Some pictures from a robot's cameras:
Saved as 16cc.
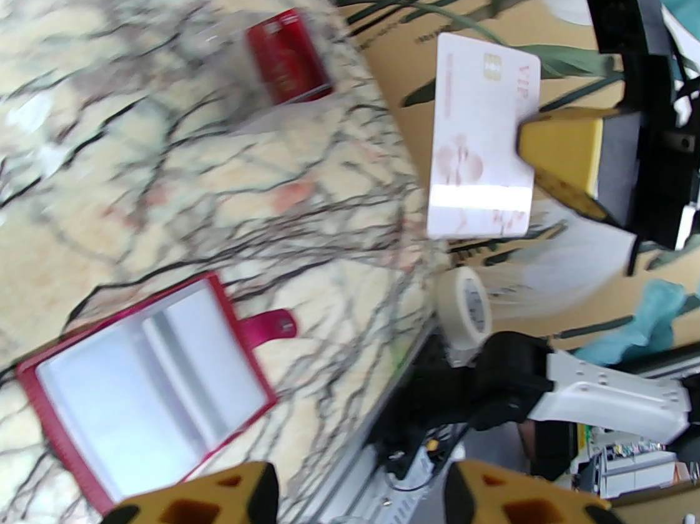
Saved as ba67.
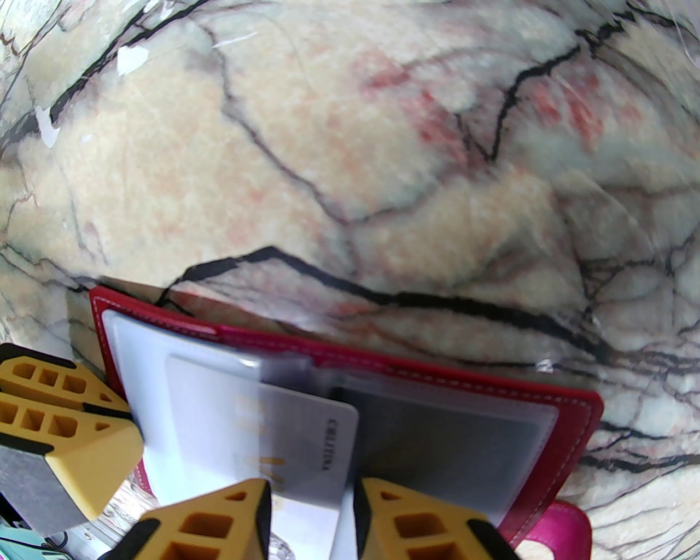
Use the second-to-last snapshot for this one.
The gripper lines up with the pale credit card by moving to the right.
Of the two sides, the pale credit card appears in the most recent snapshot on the left.
